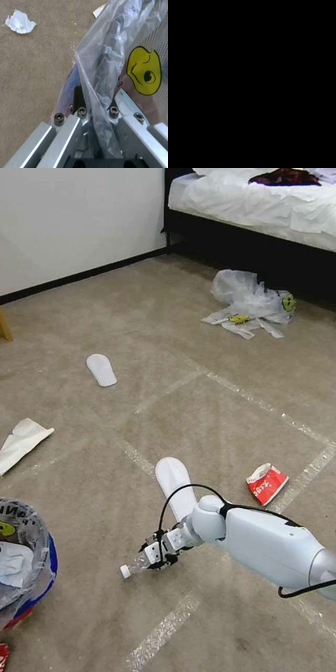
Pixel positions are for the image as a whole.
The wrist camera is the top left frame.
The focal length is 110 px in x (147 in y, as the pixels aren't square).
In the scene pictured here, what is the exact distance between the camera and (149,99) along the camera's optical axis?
22.0 centimetres

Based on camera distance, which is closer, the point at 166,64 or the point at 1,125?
the point at 166,64

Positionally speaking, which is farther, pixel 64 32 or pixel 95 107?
pixel 64 32

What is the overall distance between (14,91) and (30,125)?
0.105 meters

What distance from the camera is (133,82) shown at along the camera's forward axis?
0.720ft

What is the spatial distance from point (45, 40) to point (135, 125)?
1.565 feet

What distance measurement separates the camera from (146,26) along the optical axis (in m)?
0.138

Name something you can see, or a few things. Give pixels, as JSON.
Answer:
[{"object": "bin wall", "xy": [66, 88]}]

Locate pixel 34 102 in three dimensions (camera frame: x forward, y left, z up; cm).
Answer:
(39.0, 17.4, -4.8)

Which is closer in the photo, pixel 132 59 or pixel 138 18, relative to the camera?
pixel 138 18

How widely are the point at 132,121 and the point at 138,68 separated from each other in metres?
0.138

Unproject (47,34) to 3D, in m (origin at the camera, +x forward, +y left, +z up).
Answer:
(0.494, 0.160, 0.164)

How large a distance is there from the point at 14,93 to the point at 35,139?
1.231 feet

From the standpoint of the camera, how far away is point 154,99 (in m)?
0.215

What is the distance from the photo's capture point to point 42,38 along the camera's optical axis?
0.480 meters

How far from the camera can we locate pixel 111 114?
0.096m

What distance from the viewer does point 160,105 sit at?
0.209m

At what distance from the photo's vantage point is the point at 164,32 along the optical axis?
154mm
